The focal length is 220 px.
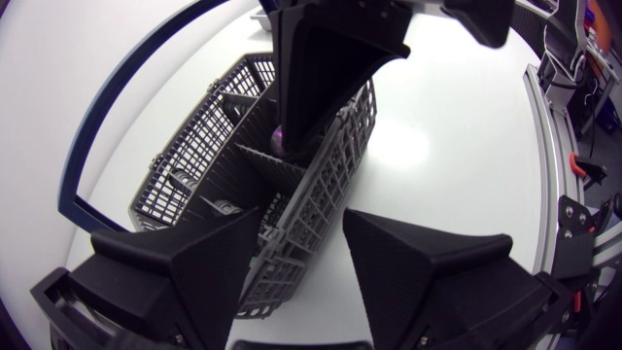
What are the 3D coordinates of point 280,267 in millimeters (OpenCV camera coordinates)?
(-14, 71, 131)

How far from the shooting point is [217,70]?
1.557 feet

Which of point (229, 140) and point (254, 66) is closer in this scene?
point (229, 140)

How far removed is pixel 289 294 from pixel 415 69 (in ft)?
1.201

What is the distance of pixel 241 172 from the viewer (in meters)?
0.184

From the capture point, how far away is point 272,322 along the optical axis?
185mm

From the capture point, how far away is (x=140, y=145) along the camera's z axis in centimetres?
41.7

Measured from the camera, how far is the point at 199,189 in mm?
152

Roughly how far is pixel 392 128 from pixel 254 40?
1.426ft

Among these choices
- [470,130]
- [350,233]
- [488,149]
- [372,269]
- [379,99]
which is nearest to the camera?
[372,269]

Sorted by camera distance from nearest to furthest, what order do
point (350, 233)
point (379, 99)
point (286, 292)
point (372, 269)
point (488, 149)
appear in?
point (372, 269)
point (350, 233)
point (286, 292)
point (488, 149)
point (379, 99)

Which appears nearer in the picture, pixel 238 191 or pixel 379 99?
pixel 238 191

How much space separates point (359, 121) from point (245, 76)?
0.148 m

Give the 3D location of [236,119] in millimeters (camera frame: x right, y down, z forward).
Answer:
(-72, -44, 234)

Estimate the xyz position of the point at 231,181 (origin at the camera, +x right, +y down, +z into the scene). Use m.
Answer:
(-0.059, 0.019, 0.178)

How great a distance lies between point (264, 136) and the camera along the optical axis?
7.64 inches

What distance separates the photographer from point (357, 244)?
0.087 metres

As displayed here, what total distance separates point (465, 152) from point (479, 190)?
53 millimetres

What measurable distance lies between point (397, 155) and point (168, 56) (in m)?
0.678

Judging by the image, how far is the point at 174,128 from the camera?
402 mm

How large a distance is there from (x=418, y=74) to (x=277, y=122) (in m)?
0.258

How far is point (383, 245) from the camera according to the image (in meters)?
0.062

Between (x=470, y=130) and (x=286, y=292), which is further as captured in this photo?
(x=470, y=130)
